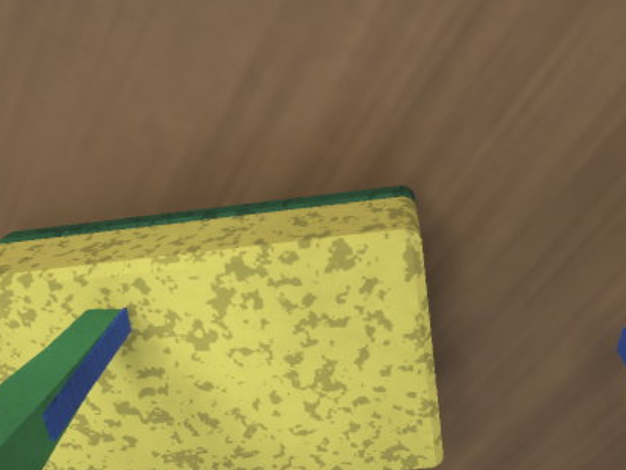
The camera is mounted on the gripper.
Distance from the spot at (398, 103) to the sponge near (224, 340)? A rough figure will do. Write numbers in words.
sixty-three millimetres
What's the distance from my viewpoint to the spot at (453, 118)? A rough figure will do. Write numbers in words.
one hundred twenty millimetres
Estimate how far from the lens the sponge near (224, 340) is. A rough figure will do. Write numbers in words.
one hundred nineteen millimetres
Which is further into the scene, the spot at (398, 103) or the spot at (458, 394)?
the spot at (458, 394)
